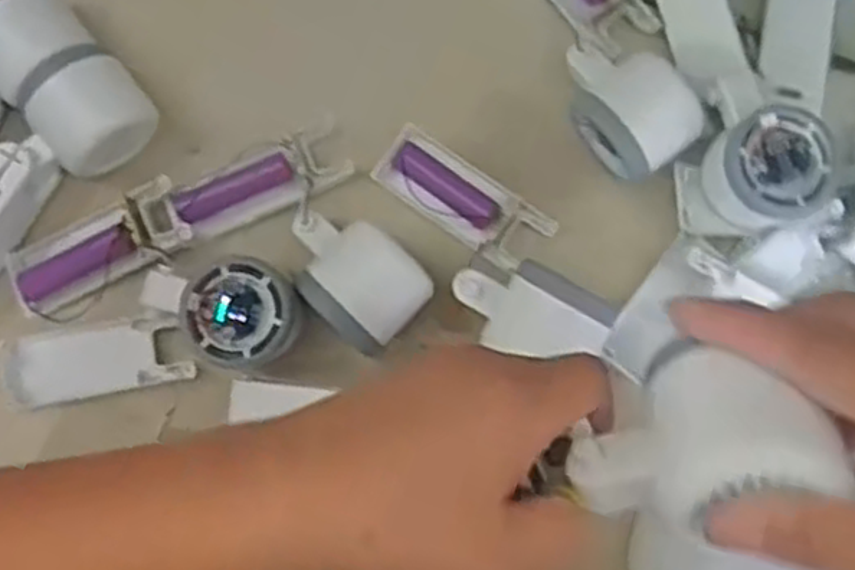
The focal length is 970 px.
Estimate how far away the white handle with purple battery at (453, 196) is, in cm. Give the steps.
Edge pixels: (400, 131), (554, 235)
Actual span: about 10.5 cm
Span in pixels = sqrt((554 - 400)^2 + (235 - 131)^2) = 186 px
Distance from the camera = focal length * actual span / span in pixels = 970 * 10.5 / 186 = 54.8 cm
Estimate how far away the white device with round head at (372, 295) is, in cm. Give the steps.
Edge pixels: (295, 218), (406, 325)
Actual span: about 8.4 cm
Span in pixels = sqrt((406 - 295)^2 + (325 - 218)^2) = 154 px
Distance from the camera = focal length * actual span / span in pixels = 970 * 8.4 / 154 = 52.9 cm
